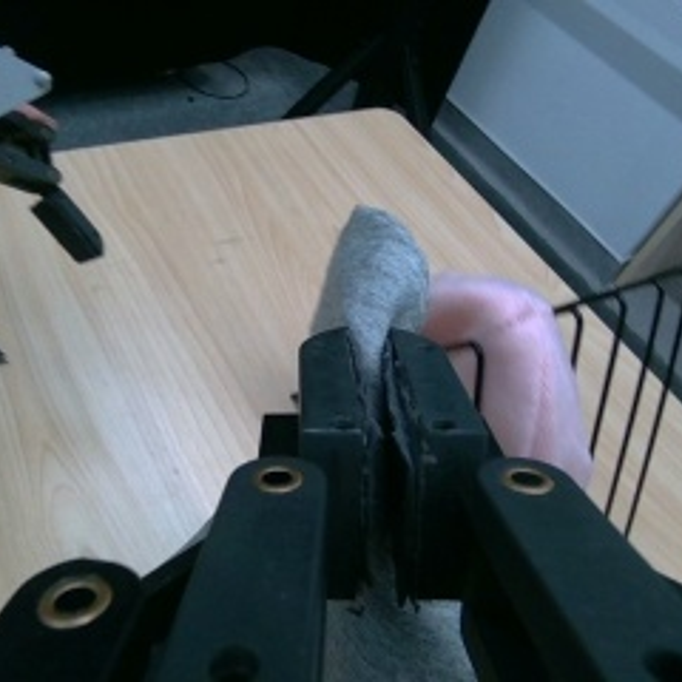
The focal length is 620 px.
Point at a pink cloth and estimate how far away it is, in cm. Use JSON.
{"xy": [484, 311], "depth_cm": 25.3}
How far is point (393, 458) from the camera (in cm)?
8.5
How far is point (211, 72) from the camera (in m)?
1.770
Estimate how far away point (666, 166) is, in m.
1.358
